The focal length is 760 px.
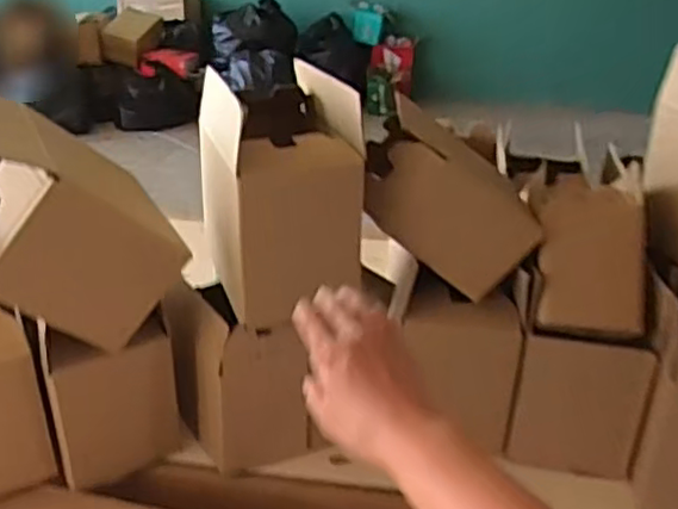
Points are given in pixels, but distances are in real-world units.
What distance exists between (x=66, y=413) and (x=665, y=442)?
2.044 ft

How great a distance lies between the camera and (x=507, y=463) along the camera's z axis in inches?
34.87

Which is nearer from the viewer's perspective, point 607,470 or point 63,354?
point 63,354

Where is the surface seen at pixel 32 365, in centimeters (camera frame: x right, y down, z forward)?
(-30.8, 11.2, 74.0)

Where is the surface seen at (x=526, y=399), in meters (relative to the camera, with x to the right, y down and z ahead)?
(0.203, 0.159, 0.865)

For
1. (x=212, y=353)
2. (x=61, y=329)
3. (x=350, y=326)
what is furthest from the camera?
(x=212, y=353)

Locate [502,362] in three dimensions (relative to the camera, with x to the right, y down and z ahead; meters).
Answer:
(0.177, 0.119, 0.862)

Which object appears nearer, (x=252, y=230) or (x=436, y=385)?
(x=252, y=230)

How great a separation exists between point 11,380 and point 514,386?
53.3 cm

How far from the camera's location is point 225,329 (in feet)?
2.535

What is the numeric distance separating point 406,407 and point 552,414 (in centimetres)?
45.3

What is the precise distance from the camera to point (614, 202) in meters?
0.836

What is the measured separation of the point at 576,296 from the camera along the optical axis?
84.5 cm

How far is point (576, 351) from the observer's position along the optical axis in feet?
2.741

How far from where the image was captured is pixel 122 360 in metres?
0.752

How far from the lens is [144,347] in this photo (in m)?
0.774

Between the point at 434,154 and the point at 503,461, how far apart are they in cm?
36.2

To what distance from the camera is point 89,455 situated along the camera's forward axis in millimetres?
788

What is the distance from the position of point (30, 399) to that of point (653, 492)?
0.677m

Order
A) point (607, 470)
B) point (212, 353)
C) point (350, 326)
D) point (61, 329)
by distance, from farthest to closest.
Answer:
point (607, 470) → point (212, 353) → point (61, 329) → point (350, 326)

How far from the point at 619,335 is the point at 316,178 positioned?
35.9cm

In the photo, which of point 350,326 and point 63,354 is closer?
point 350,326

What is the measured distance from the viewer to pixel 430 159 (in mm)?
788
